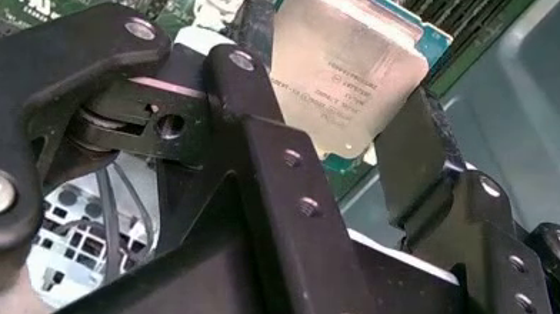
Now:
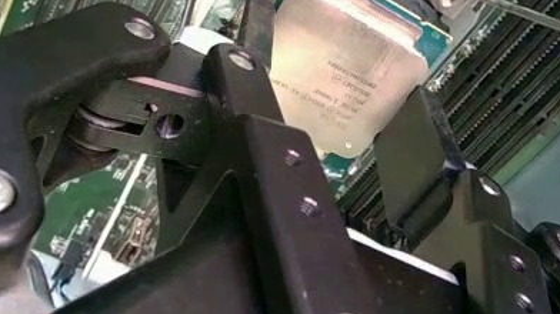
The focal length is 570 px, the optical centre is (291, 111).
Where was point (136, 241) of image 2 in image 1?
hidden
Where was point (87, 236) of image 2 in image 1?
hidden
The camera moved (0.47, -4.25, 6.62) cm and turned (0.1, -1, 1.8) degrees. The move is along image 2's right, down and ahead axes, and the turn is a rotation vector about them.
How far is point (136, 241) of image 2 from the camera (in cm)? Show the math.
Same point in image 1: hidden, so can't triangulate
Depth ≈ 21.6 cm
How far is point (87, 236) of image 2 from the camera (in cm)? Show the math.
Same point in image 1: hidden, so can't triangulate
Depth ≈ 22.9 cm
